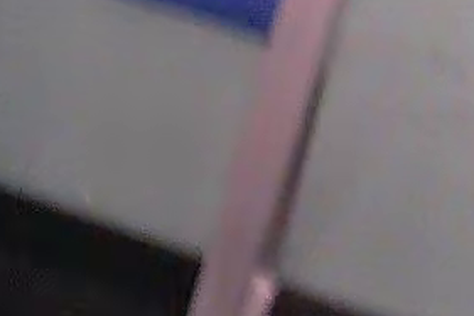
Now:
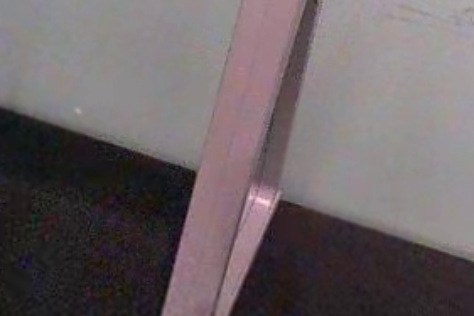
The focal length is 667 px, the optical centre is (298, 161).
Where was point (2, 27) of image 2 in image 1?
[20, 121]
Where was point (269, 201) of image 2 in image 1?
[269, 286]
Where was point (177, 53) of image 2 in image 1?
[184, 147]
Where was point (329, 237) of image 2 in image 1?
out of view
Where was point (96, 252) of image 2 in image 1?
out of view
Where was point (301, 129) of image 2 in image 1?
[299, 219]
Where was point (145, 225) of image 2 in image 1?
[150, 312]
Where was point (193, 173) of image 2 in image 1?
[196, 259]
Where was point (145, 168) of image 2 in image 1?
[151, 254]
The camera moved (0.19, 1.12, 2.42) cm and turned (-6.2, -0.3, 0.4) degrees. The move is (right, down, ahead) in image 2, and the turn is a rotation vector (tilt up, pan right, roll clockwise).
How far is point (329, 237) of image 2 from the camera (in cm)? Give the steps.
In image 1: out of view, so can't triangulate
Estimated depth ≈ 42.8 cm
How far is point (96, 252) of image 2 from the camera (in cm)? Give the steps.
In image 1: out of view, so can't triangulate
Estimated depth ≈ 36.9 cm
